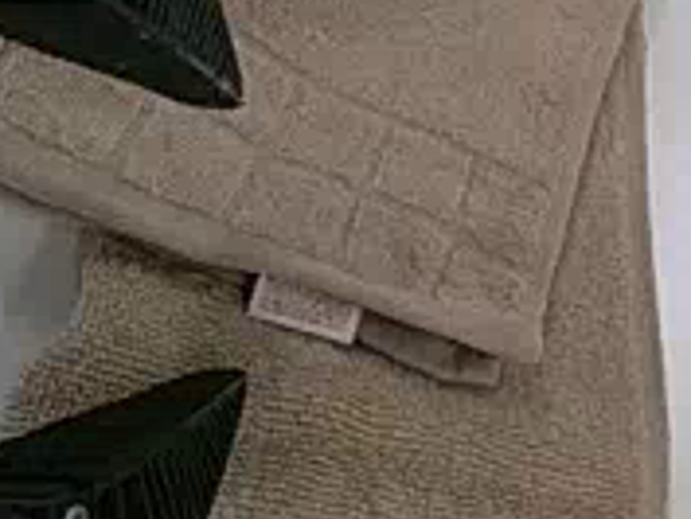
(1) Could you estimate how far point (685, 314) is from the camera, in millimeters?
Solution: 267 millimeters
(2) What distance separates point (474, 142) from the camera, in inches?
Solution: 10.4 inches
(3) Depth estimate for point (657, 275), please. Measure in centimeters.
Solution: 27.1 centimeters
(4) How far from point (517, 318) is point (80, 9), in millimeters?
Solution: 138 millimeters
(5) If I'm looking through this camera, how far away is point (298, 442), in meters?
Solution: 0.221 meters
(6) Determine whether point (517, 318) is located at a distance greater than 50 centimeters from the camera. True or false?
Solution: false
